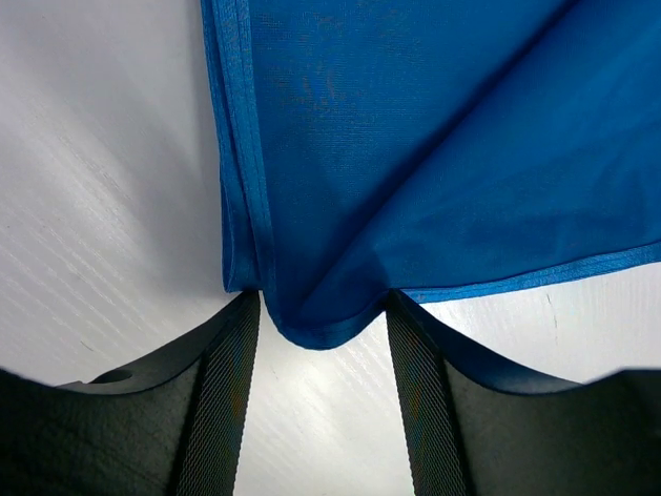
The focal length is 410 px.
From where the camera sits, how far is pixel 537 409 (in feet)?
0.153

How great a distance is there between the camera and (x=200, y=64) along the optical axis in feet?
0.364

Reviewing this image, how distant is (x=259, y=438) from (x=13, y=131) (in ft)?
0.509

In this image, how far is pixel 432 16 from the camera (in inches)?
4.68

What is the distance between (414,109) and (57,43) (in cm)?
9.9

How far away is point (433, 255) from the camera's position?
156 millimetres

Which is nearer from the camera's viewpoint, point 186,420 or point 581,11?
point 186,420

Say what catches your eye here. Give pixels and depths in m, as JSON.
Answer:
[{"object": "napkin", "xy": [414, 153], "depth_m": 0.138}]

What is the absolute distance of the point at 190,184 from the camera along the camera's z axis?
0.413 feet

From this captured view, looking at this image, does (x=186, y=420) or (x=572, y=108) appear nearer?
(x=186, y=420)

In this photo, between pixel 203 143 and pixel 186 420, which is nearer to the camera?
pixel 186 420

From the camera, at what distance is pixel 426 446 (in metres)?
0.098

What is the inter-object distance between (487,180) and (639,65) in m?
0.064

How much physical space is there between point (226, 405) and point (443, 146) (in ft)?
0.339

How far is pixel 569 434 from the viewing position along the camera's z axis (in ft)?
0.151

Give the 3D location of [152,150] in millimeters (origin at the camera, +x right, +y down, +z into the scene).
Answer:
(-51, -28, 118)

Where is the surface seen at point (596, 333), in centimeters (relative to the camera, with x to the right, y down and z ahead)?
(14.7, 4.7, 22.6)

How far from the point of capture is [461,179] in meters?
0.143
